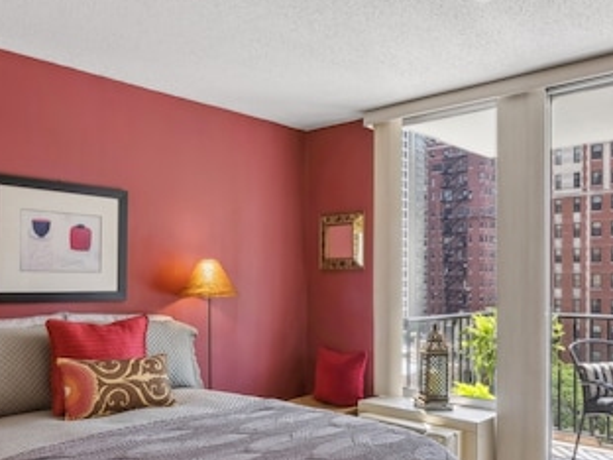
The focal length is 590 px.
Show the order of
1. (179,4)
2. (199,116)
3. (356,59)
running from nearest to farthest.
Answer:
(179,4) → (356,59) → (199,116)

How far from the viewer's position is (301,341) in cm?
449

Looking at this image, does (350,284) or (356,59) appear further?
(350,284)

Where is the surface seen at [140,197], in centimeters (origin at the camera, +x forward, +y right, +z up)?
(363, -98, 18)

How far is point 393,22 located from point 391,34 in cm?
13

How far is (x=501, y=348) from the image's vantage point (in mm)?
3371

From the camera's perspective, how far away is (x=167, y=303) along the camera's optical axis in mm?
3731

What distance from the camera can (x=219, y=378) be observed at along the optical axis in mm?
3923

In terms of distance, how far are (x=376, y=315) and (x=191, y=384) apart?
141 centimetres

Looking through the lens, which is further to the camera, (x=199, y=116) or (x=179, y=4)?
(x=199, y=116)

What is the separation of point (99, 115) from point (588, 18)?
2.56 m

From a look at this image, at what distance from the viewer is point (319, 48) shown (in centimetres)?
307

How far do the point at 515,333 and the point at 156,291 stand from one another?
216 cm

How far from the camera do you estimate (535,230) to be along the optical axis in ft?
10.9

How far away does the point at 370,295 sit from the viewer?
4.15m

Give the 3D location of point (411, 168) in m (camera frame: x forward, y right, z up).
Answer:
(4.19, 0.74, 0.41)

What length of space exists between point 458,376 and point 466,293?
740mm

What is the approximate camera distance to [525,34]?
2.87m

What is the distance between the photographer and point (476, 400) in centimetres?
366

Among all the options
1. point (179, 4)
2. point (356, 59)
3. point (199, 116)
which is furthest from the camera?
point (199, 116)

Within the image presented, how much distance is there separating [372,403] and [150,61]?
2.39m

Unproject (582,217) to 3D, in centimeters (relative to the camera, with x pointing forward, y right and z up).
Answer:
(423, 199, 8)
